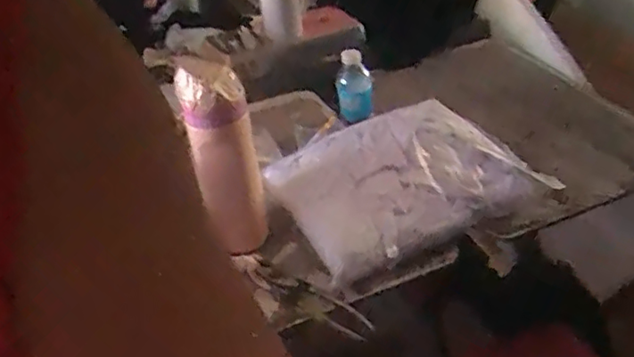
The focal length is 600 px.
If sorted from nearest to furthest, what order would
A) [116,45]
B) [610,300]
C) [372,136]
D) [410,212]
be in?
1. [116,45]
2. [410,212]
3. [372,136]
4. [610,300]

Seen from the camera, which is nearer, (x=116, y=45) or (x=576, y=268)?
(x=116, y=45)

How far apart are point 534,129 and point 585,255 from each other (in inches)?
16.02

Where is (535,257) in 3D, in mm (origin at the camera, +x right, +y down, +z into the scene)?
(494, 179, 1355)

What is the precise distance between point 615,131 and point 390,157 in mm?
505

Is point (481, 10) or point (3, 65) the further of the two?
point (481, 10)

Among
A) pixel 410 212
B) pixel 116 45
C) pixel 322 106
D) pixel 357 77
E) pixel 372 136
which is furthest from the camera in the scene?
pixel 322 106

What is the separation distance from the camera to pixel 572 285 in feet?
4.34

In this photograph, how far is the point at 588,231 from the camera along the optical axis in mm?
1263

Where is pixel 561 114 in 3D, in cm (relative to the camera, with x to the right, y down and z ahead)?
(47.1, -12.4, 115.7)

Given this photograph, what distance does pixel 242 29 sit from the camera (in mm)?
1312

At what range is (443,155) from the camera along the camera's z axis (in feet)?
2.77

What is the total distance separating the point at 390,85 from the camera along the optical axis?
1.62 metres

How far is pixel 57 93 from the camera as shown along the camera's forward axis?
0.794 ft

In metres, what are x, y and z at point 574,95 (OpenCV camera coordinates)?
(0.479, -0.154, 1.117)

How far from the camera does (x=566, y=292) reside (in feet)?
4.38

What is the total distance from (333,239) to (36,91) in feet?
1.95

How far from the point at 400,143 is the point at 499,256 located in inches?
25.37

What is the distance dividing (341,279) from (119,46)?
577 millimetres

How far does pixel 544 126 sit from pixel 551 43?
0.686 feet

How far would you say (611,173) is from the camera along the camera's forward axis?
978 millimetres

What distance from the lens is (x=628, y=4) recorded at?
1.30 meters
